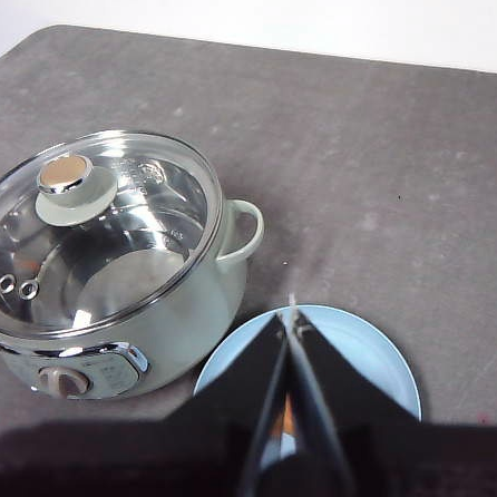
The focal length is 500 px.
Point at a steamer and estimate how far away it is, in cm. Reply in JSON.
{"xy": [148, 331], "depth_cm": 40.2}
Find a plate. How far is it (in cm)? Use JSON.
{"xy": [370, 352], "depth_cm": 47.8}
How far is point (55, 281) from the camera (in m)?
0.521
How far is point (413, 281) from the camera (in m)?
0.535
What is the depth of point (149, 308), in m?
0.389
